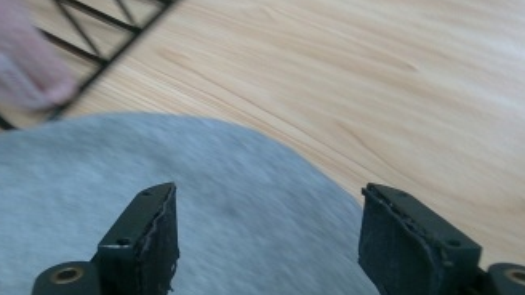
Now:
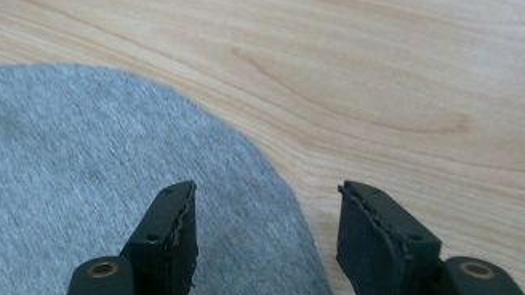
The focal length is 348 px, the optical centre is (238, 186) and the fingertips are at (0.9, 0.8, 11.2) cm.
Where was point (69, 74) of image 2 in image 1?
[211, 127]
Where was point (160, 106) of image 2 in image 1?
[284, 163]
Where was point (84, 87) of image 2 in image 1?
[223, 139]
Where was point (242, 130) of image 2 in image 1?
[347, 190]
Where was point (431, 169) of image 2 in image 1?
[499, 240]
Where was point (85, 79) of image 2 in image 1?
[224, 133]
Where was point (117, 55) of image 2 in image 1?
[247, 116]
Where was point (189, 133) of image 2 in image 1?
[308, 188]
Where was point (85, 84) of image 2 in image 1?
[224, 137]
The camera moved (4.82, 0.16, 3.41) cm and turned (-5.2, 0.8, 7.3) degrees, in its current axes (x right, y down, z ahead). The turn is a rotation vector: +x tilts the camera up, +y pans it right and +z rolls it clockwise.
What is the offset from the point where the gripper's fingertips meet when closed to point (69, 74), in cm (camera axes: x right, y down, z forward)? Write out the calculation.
In image 1: (211, 127)
Lens distortion: small
With the camera's turn undone = (211, 127) rotated by (5.2, -0.8, -7.3) degrees = (196, 98)
Parallax in x = 196 - 69 = 127 px
Pixels from centre = 196 - 238 = -42 px
Depth = (focal length * move right - pixels from centre * move ahead) / parallax = (348 * 4.82 - (-42) * 3.41) / 127 = (1677.36 - (-143.22)) / 127 = 1820.58 / 127 = 14.3 cm
Right of the camera = (x - centre x) * depth / focal length = (69 - 238) * 14.3 / 348 = -6.9 cm
Down from the camera = (y - centre y) * depth / focal length = (74 - 186) * 14.3 / 348 = -4.6 cm
From the fingertips = (right, down, depth) - fingertips = (-6.9, -4.6, 14.3) - (0.9, 0.8, 11.2) = (-7.8, -5.4, 3.1) cm
Between the fingers? no
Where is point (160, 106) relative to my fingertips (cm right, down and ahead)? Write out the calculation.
In image 1: (284, 163)
Lens distortion: small
With the camera's turn undone = (284, 163) rotated by (5.2, -0.8, -7.3) degrees = (274, 126)
Parallax in x = 274 - 160 = 114 px
Pixels from centre = 274 - 238 = 36 px
Depth = (focal length * move right - pixels from centre * move ahead) / parallax = (348 * 4.82 - 36 * 3.41) / 114 = (1677.36 - 122.76) / 114 = 1554.6 / 114 = 13.6 cm
Right of the camera = (x - centre x) * depth / focal length = (160 - 238) * 13.6 / 348 = -3.0 cm
Down from the camera = (y - centre y) * depth / focal length = (106 - 186) * 13.6 / 348 = -3.1 cm
From the fingertips = (right, down, depth) - fingertips = (-3.0, -3.1, 13.6) - (0.9, 0.8, 11.2) = (-3.9, -3.9, 2.4) cm
Between the fingers? no
